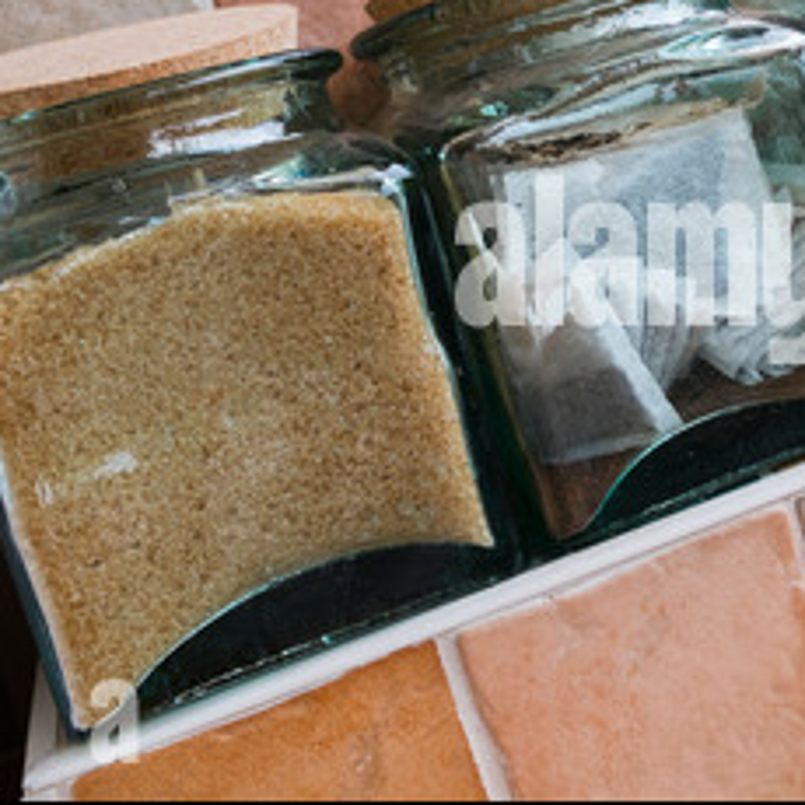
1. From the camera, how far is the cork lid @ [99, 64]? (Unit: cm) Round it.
42 cm.
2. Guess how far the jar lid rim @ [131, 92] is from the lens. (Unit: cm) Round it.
41 cm.
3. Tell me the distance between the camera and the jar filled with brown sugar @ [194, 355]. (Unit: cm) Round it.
40 cm.
